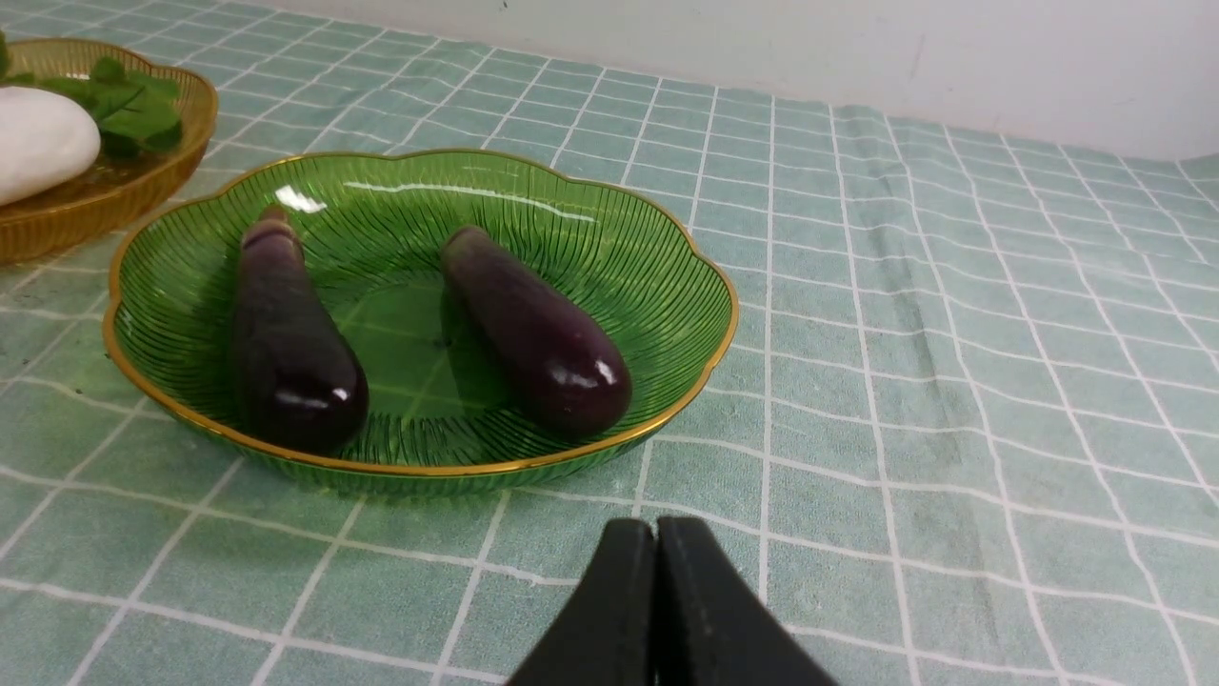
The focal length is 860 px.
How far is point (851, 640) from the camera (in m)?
0.287
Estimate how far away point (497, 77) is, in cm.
71.0
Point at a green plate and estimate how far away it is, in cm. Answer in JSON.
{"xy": [446, 444], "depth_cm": 33.9}
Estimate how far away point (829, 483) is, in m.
0.348
